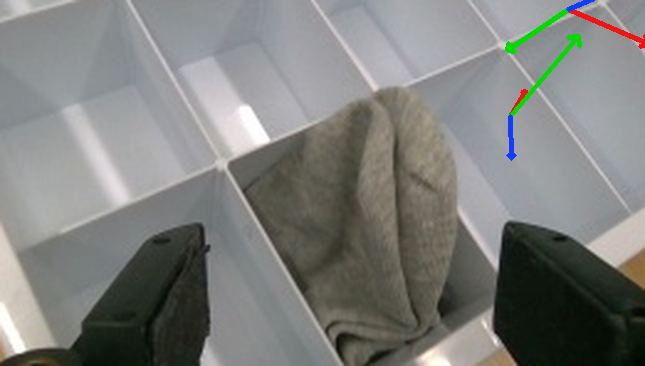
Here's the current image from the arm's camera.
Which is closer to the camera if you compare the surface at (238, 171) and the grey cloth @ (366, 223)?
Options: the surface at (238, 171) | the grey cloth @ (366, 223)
the grey cloth @ (366, 223)
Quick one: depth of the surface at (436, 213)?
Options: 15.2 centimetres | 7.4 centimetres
15.2 centimetres
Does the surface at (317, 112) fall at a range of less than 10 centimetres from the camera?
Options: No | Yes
No
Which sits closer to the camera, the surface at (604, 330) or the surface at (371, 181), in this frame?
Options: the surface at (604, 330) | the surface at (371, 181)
the surface at (604, 330)
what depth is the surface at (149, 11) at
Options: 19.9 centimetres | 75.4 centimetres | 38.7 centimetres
19.9 centimetres
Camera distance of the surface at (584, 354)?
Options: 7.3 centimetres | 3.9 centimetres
7.3 centimetres
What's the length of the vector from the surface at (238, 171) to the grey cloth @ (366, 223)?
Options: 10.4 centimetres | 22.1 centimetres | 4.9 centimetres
4.9 centimetres
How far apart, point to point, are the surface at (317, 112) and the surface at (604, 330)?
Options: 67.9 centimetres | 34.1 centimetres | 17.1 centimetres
17.1 centimetres
